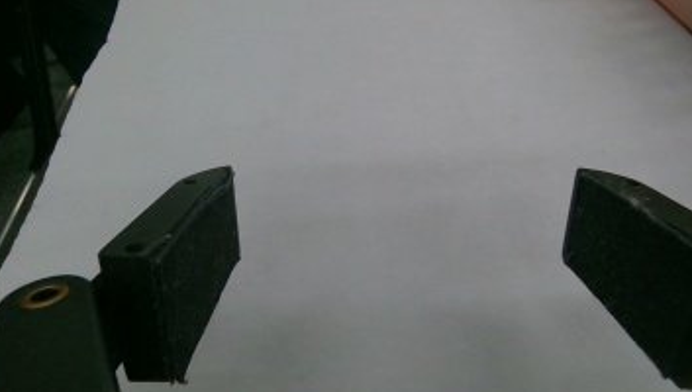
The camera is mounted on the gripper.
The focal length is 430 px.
What's the depth to the spot at pixel x=253, y=28? A rough figure will do.
Answer: 215mm
What's the depth to the spot at pixel x=571, y=83? A rough figure will do.
Answer: 180mm
What's the depth to the spot at pixel x=163, y=247? A rough figure will do.
Answer: 66mm
What's the depth to the spot at pixel x=622, y=34? A rough figure will do.
Answer: 197mm
